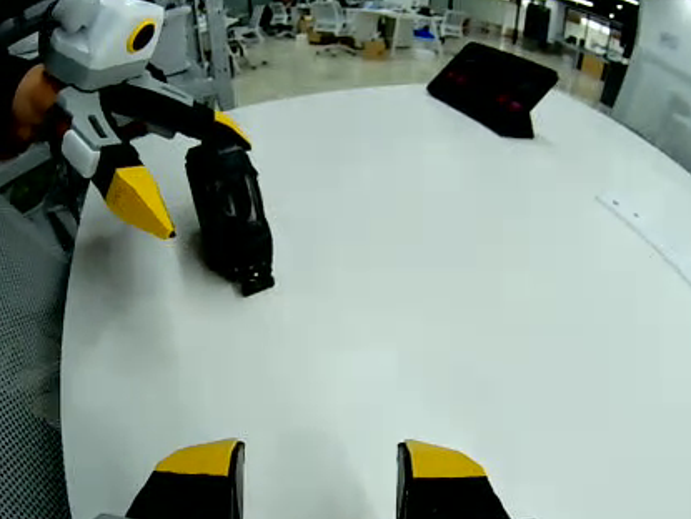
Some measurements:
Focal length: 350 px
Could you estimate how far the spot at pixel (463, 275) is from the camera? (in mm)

259 mm

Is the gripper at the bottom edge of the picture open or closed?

The gripper is open.

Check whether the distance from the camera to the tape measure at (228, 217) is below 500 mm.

yes

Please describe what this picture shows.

A white table in an office-like room holds a black object beside a robotic gripper with yellow-tipped fingers at the left, a dark tablet-like item stands near the far edge, and two more yellow-and-black fingertips appear at the bottom.

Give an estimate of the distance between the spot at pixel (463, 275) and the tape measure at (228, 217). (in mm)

176 mm

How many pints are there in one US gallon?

Eight pints

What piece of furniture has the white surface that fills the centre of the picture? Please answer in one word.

Table

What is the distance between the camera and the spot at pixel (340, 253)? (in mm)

272 mm

